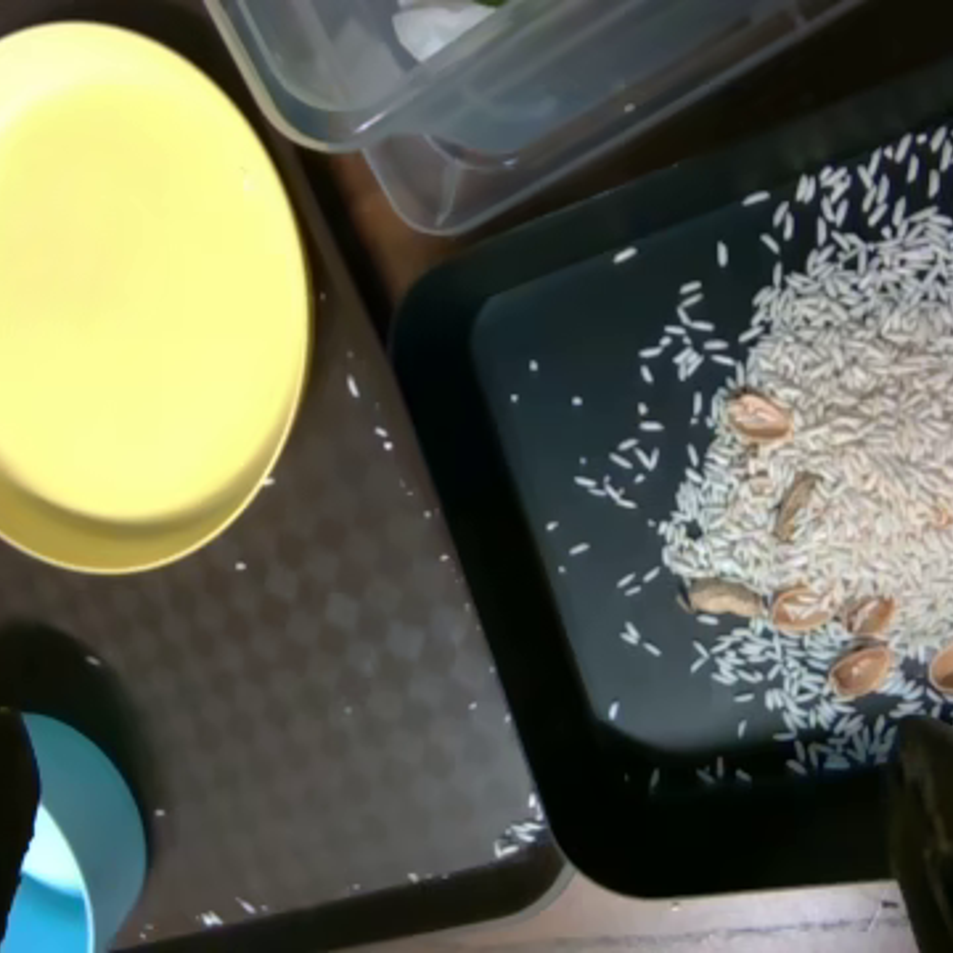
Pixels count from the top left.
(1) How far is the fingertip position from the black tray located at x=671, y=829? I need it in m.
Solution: 0.199 m in a straight line.
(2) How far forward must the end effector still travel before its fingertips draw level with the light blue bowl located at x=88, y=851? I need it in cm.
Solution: About 15.3 cm along the axis.
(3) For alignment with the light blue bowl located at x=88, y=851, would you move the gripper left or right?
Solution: left
